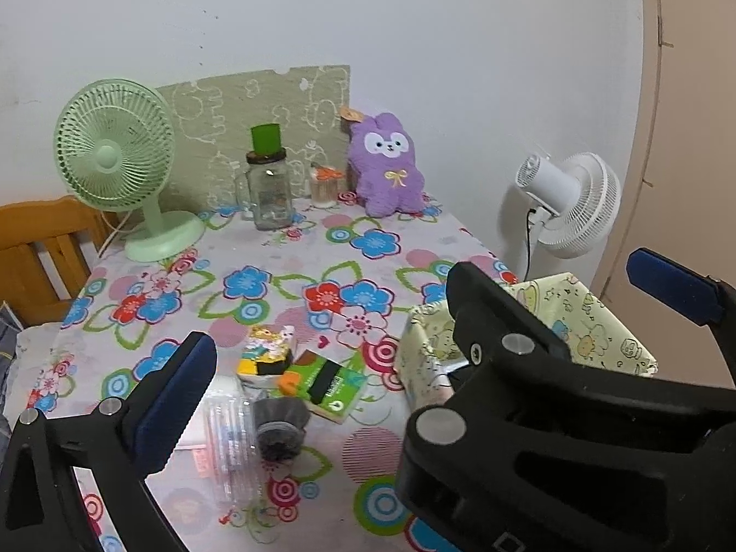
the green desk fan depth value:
373 millimetres
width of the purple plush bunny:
119 millimetres
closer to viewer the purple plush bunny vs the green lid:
the green lid
